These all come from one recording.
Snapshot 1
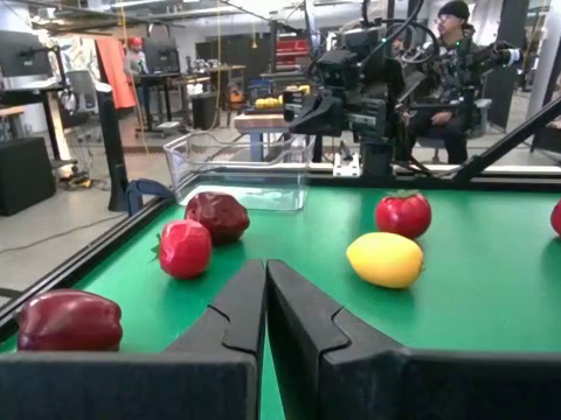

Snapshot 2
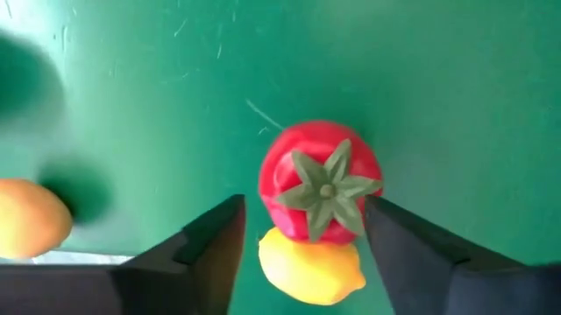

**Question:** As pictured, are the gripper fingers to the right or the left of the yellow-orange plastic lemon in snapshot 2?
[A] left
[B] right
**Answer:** [B]

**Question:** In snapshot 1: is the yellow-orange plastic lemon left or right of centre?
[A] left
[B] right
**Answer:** [B]

